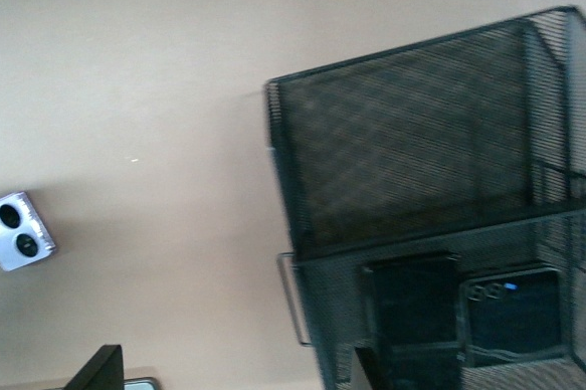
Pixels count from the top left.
At what distance from the camera does the small squarish black phone near (410,310) appear, in centimeters? Digits only. 31.3
How far away does the long black slab phone near (521,315) sit from the point where this was shot, in centimeters? Digits only. 29.9
Which side would I find the small squarish black phone near (410,310) on relative to my fingers, left or right? right
